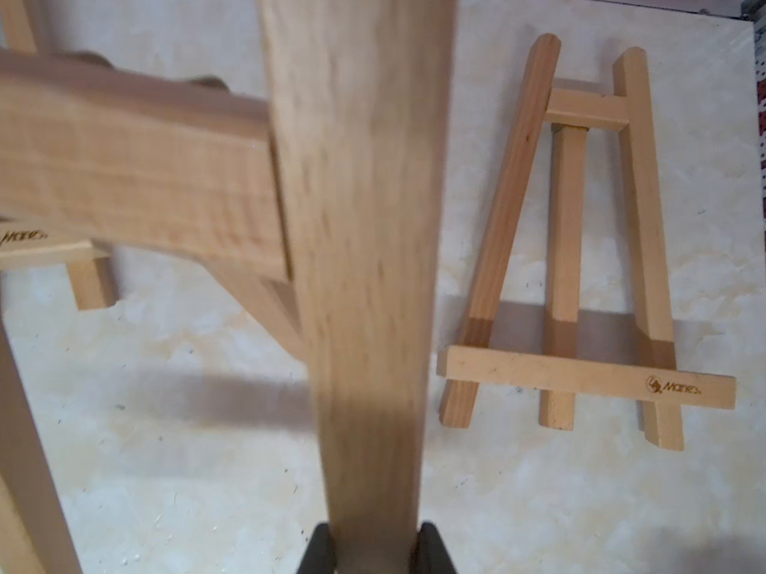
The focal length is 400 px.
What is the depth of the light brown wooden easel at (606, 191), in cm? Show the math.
Actual size ≈ 23.9 cm
Edge pixels: (585, 393), (621, 56)
Size in the image = √((621 − 585)² + (393 − 56)²) = 339 px
Distance = focal length × actual size / size in the image = 400 × 23.9 / 339 = 28.2 cm
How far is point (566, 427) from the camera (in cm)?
28.7
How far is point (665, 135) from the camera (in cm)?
33.2
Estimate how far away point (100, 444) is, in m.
0.276
